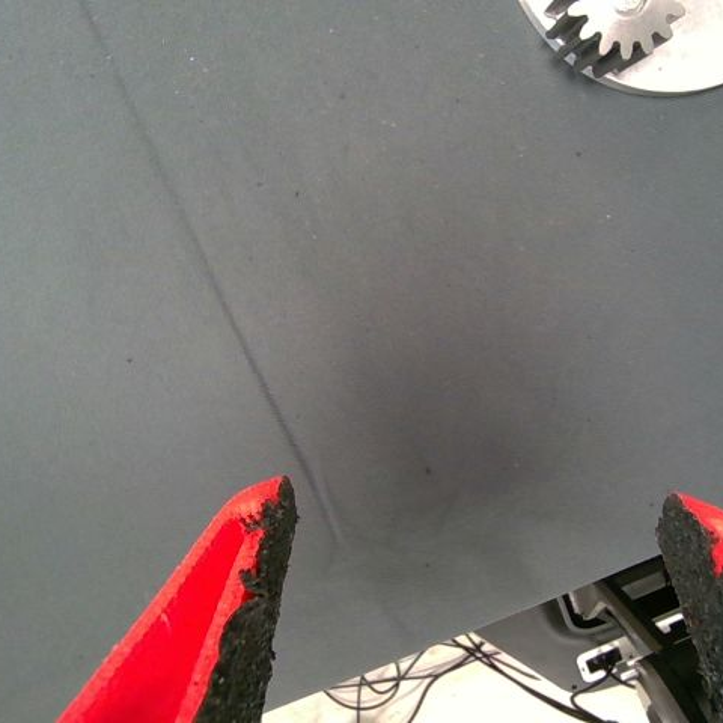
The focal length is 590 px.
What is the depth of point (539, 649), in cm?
95.4
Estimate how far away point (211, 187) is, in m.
0.22
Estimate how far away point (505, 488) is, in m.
0.27
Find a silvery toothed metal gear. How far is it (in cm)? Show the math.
Position in the image: (610, 33)
Endpoints: (549, 38), (669, 38)
Size in the image = 669 - 549 = 120 px
Actual size ≈ 4.6 cm
Depth = focal length * actual size / size in the image = 590 * 4.6 / 120 = 22.6 cm
